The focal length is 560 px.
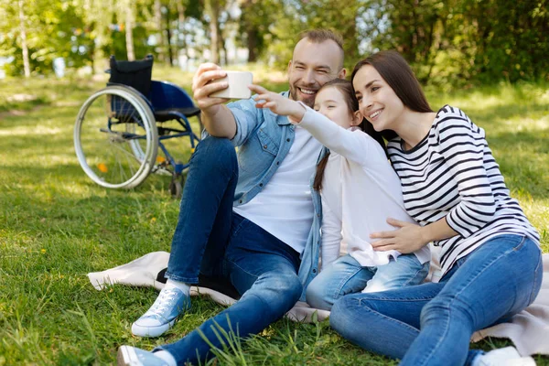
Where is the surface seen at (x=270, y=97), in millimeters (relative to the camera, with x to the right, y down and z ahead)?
(-13, -270, 1771)

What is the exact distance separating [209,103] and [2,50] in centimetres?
1844

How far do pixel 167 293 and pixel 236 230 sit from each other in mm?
352

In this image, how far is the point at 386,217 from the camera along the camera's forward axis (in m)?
2.03

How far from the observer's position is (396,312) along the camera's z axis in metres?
1.76

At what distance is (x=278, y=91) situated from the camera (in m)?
9.42

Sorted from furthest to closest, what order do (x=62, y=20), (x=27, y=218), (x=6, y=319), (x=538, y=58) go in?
1. (x=62, y=20)
2. (x=538, y=58)
3. (x=27, y=218)
4. (x=6, y=319)

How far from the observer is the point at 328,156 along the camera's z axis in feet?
7.00

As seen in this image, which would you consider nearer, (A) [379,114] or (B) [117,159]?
(A) [379,114]

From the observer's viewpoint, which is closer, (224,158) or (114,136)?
(224,158)

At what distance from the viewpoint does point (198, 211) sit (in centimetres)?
195

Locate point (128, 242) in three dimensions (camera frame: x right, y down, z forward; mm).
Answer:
(-750, 308, 2877)

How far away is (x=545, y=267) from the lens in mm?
2359

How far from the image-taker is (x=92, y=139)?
6.27 m

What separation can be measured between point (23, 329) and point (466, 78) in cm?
793

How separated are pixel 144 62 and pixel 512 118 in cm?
416

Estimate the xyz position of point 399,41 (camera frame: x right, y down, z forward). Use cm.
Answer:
(199, -225, 891)

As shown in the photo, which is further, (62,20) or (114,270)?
(62,20)

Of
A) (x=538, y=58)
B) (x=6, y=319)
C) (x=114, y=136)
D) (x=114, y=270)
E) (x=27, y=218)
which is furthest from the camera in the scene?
(x=538, y=58)

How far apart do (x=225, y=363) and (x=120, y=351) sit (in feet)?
0.97

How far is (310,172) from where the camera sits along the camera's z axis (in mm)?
2223

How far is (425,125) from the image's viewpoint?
1949mm

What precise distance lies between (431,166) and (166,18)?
79.3 feet
